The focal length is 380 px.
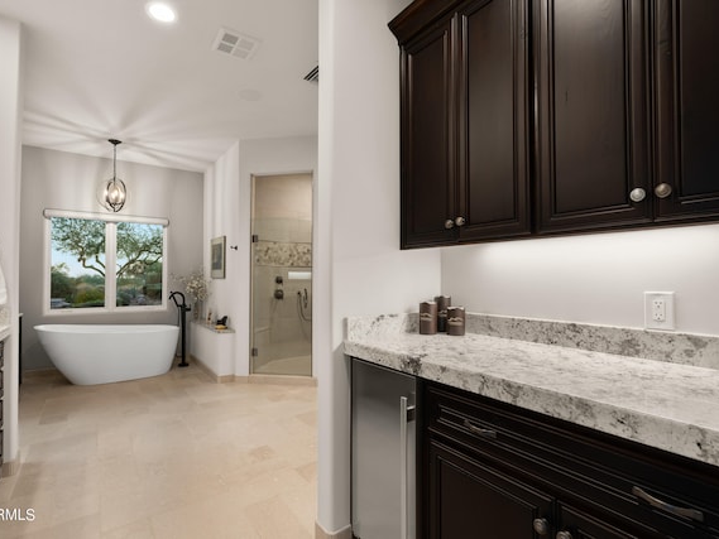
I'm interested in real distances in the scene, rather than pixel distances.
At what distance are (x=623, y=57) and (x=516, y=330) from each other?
43.5 inches

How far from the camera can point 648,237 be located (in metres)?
1.40

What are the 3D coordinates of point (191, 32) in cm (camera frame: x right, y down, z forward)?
(-117, -164, 257)

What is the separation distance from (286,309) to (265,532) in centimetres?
296

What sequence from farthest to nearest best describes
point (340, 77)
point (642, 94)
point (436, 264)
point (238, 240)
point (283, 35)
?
point (238, 240) → point (283, 35) → point (436, 264) → point (340, 77) → point (642, 94)

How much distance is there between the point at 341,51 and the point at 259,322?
11.3 ft

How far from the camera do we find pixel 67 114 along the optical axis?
3.75 meters

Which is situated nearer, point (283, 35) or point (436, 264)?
point (436, 264)

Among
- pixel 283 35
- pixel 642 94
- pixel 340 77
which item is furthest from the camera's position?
pixel 283 35

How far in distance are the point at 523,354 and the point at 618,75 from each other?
99cm

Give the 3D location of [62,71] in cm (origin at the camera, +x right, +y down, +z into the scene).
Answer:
(-243, -162, 300)

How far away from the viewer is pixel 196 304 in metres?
5.67

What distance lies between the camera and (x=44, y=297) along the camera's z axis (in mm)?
4746

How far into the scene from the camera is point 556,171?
1.35 m

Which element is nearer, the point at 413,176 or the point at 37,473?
the point at 413,176

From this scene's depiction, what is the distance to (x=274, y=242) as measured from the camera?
4.65m

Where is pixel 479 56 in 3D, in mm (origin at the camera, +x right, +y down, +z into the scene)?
(500, -895, 1591)

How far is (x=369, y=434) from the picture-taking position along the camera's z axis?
1.65 meters

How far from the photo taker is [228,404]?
12.0 ft

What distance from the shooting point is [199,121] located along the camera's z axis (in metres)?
3.99

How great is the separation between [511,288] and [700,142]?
922 millimetres

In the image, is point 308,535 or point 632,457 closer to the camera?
point 632,457

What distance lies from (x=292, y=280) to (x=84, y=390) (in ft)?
8.42
